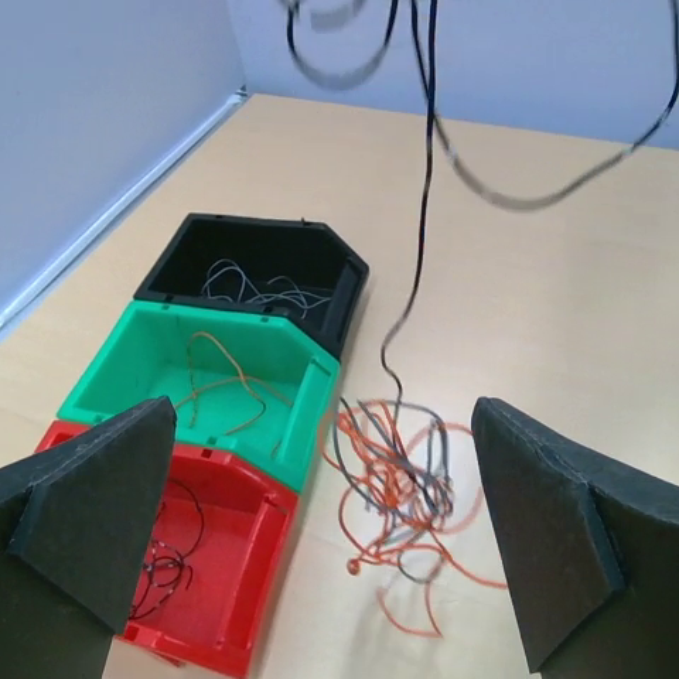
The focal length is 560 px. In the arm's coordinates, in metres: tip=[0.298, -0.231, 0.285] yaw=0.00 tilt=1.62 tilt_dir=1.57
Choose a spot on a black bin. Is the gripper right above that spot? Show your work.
Black bin: at (306, 276)
Spot straight below the gripper: (382, 657)
Gap right in the image ≈ -0.058 m
Gap up in the image ≈ 0.336 m
Image right, in the arm's axes = (cos(yaw), sin(yaw)) = (cos(0.00), sin(0.00)) = (1.000, 0.000)
Image up, in the arm's axes = (-sin(yaw), cos(yaw)) = (0.000, 1.000)
Move = gap right × image right + gap up × image up = -0.058 × (1.000, 0.000) + 0.336 × (0.000, 1.000) = (-0.058, 0.336) m
Target = tip + move = (0.298, -0.231) + (-0.058, 0.336) = (0.240, 0.105) m
Distance to move = √((-0.058)² + 0.336²) = 0.341 m
Lined up (within 0.02 m)? 0.341 ≥ 0.02, so no
